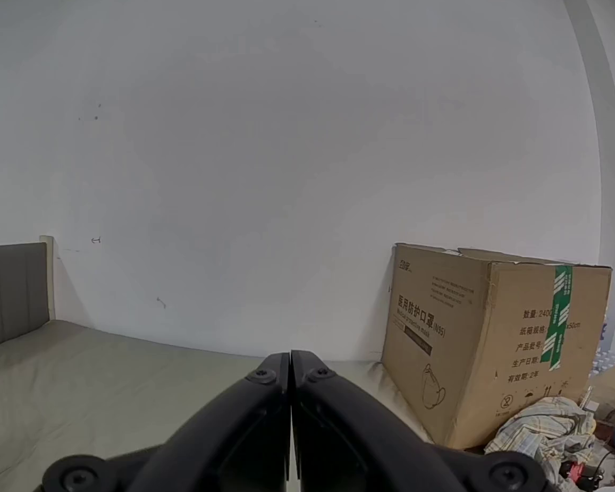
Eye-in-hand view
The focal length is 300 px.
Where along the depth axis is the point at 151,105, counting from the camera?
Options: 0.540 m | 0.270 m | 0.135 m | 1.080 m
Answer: 1.080 m
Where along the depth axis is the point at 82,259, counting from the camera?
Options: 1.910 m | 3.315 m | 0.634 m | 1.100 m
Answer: 1.100 m
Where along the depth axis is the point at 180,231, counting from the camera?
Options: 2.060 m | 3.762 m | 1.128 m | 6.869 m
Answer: 1.128 m
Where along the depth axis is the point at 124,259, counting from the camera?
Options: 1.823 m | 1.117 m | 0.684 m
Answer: 1.117 m
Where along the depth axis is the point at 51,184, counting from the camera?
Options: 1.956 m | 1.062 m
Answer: 1.062 m
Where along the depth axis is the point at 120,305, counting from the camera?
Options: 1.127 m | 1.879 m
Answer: 1.127 m
